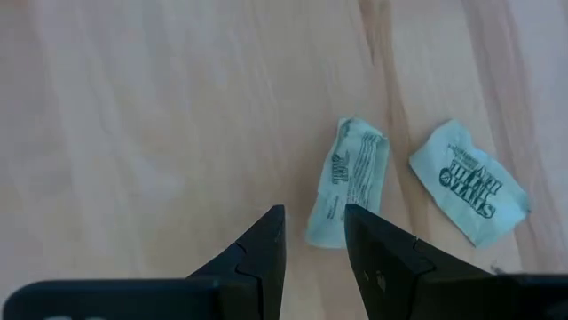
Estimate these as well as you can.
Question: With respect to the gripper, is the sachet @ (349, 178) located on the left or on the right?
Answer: Right.

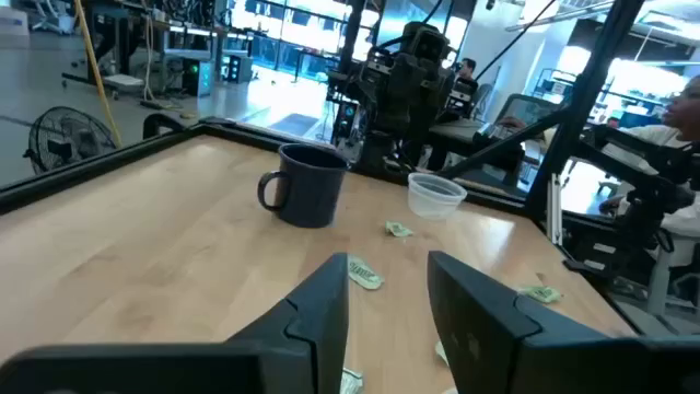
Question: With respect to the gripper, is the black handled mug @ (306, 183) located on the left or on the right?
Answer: Left.

